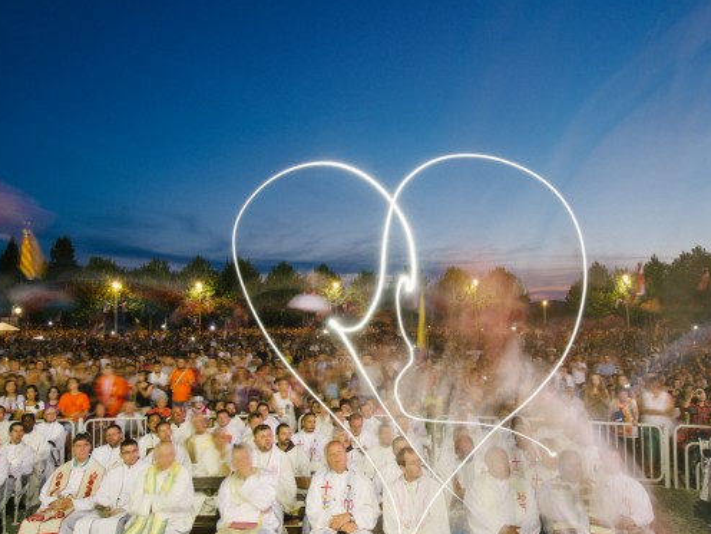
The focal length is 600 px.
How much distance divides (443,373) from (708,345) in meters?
19.6

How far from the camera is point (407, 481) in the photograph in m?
6.40

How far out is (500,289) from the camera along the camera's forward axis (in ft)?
198

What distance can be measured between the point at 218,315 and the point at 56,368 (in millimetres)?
63643

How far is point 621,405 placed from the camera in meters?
10.3

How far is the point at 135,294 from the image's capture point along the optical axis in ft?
248

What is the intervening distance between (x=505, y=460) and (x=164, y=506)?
3.76m

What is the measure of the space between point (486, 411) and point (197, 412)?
557 centimetres

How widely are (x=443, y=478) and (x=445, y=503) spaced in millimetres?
873

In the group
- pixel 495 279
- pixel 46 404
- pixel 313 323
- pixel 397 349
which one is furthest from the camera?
pixel 313 323

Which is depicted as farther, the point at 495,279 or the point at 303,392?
the point at 495,279

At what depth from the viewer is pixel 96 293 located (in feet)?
240

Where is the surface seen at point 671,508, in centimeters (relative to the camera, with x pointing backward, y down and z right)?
(-853, 345, 449)

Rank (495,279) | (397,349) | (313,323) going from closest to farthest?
1. (397,349)
2. (495,279)
3. (313,323)

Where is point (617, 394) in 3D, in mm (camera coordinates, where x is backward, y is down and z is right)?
(-10773, 2281, 4671)

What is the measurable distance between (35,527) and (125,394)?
5.33 metres

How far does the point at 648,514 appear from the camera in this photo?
19.9 ft

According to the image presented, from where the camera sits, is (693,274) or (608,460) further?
(693,274)

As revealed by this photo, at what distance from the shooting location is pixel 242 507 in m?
6.29

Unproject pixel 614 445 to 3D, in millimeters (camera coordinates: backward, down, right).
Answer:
(-9968, 2973, 4287)

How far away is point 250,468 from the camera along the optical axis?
653cm

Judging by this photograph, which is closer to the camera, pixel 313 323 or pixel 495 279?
pixel 495 279

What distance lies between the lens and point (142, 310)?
77.2m
